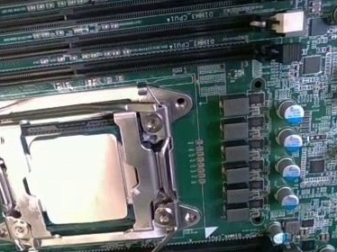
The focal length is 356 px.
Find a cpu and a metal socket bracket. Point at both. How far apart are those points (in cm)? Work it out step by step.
Cpu: pixel (79, 177), depth ≈ 15.6 cm
Metal socket bracket: pixel (153, 161), depth ≈ 15.3 cm
Difference across the image ≈ 3.3 cm
Depth difference = 15.6 − 15.3 = 0.3 cm
Total distance = √(difference across the image² + depth difference²) = √(3.3² + 0.3²) = 3.3 cm
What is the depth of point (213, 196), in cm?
16.7
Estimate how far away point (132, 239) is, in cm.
17.7
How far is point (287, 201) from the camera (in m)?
0.158
